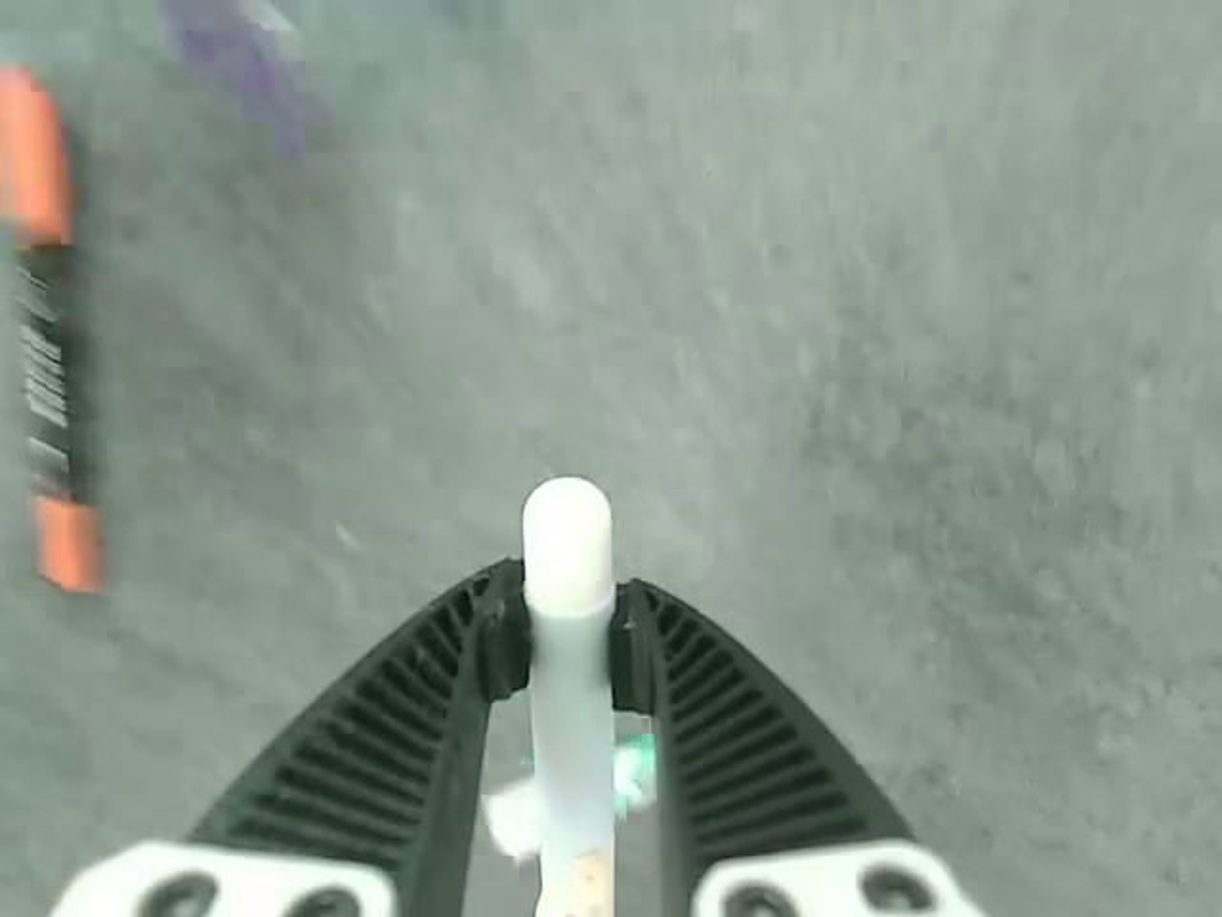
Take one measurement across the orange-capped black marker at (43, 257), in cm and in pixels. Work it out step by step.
Actual size: about 14.6 cm
Opposite edges: (25, 72), (76, 591)
Size in the image = sqrt((76 - 25)^2 + (591 - 72)^2) = 521 px
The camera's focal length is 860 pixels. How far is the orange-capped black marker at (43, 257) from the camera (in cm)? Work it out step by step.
Depth = focal length * actual size / size in the image = 860 * 14.6 / 521 = 24.1 cm
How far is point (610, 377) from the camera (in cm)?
27.9
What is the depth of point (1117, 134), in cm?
29.8
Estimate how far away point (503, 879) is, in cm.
28.4
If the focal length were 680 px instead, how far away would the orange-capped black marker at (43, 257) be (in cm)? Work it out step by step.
Depth = focal length * actual size / size in the image = 680 * 14.6 / 521 = 19.1 cm
